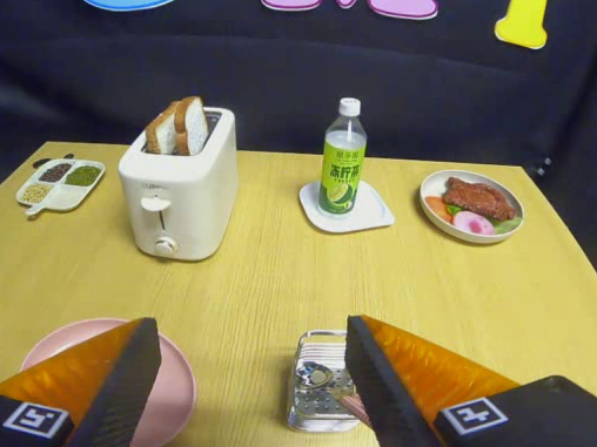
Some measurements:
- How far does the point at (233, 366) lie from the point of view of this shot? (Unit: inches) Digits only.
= 16.3
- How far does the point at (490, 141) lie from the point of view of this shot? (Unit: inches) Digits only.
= 34.0
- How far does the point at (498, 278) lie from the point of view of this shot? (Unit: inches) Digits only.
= 20.7
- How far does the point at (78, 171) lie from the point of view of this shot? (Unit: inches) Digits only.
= 28.3
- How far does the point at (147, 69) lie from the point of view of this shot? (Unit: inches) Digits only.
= 29.2
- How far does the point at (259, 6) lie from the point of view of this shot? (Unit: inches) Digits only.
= 25.6
